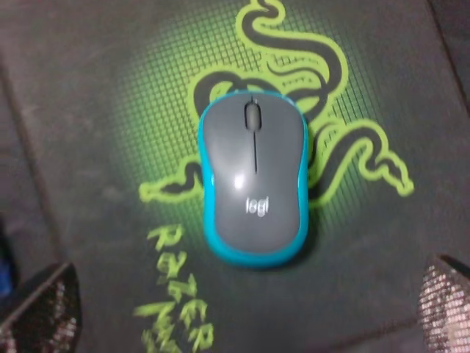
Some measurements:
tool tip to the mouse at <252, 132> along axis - 5 inches
